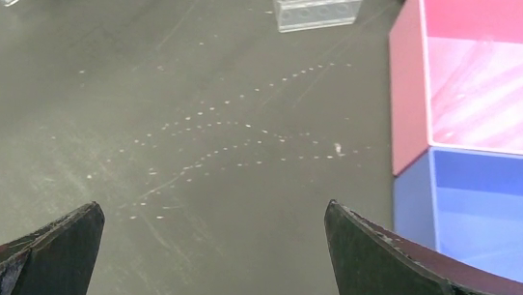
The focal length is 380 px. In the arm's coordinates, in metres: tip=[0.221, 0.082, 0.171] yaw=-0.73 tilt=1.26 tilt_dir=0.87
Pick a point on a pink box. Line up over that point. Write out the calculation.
Pink box: at (461, 30)
Where the gripper would land: (229, 266)
Gap right in the image ≈ 0.215 m
Gap up in the image ≈ 0.206 m
Image right, in the arm's axes = (cos(yaw), sin(yaw)) = (cos(-0.73), sin(-0.73)) = (0.745, -0.667)
Image up, in the arm's axes = (-sin(yaw), cos(yaw)) = (0.667, 0.745)
Move = gap right × image right + gap up × image up = 0.215 × (0.745, -0.667) + 0.206 × (0.667, 0.745) = (0.298, 0.010) m
New position = tip + move = (0.221, 0.082) + (0.298, 0.010) = (0.519, 0.092) m
Length of the move = √(0.298² + 0.010²) = 0.298 m
Already lined up (within 0.02 m)? 0.298 ≥ 0.02, so no
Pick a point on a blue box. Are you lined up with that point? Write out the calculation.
Blue box: at (461, 201)
Where the gripper would land: (229, 266)
Gap right in the image ≈ 0.188 m
Gap up in the image ≈ 0.048 m
Image right, in the arm's axes = (cos(yaw), sin(yaw)) = (cos(-0.73), sin(-0.73)) = (0.745, -0.667)
Image up, in the arm's axes = (-sin(yaw), cos(yaw)) = (0.667, 0.745)
Move = gap right × image right + gap up × image up = 0.188 × (0.745, -0.667) + 0.048 × (0.667, 0.745) = (0.172, -0.090) m
New position = tip + move = (0.221, 0.082) + (0.172, -0.090) = (0.393, -0.008) m
Length of the move = √(0.172² + (-0.090)²) = 0.194 m
Lined up (within 0.02 m)? 0.194 ≥ 0.02, so no
